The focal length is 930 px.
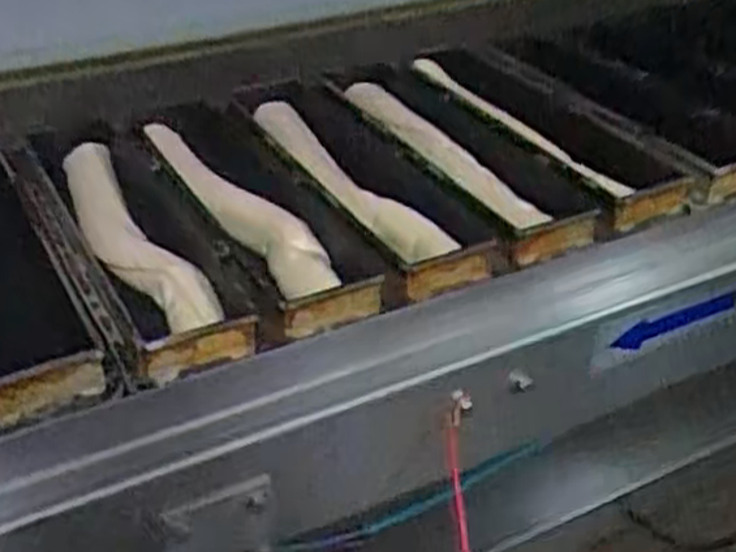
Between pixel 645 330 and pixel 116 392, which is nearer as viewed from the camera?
pixel 116 392

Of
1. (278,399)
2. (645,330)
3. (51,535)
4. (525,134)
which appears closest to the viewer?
(51,535)

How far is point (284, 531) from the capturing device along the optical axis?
78.1 cm

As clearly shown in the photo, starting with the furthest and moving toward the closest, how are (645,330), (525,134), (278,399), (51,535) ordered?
(525,134), (645,330), (278,399), (51,535)

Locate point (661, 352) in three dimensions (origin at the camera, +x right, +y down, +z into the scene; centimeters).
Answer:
(29.7, 7.7, 95.1)

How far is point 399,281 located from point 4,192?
367 mm

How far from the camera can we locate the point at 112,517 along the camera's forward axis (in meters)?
0.679

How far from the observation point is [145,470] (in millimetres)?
688

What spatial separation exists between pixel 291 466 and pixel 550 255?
325mm

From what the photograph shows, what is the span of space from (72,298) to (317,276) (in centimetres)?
21.5

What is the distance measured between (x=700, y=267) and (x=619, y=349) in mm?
115

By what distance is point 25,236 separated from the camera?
0.813 m

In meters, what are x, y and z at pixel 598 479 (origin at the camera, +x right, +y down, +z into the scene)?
(0.359, 0.318, 1.460)

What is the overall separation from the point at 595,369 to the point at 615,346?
2.9cm

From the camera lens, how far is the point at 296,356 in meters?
0.765

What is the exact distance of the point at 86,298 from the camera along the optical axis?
2.607 feet

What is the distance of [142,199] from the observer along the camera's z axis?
0.974 meters

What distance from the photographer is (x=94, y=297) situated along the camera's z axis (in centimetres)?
78.9

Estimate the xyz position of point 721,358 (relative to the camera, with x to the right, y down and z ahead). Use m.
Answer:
(0.396, 0.093, 1.058)

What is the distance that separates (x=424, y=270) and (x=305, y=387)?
0.151m

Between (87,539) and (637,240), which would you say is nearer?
(87,539)

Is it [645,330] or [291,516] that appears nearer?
[291,516]

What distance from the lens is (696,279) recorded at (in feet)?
3.034
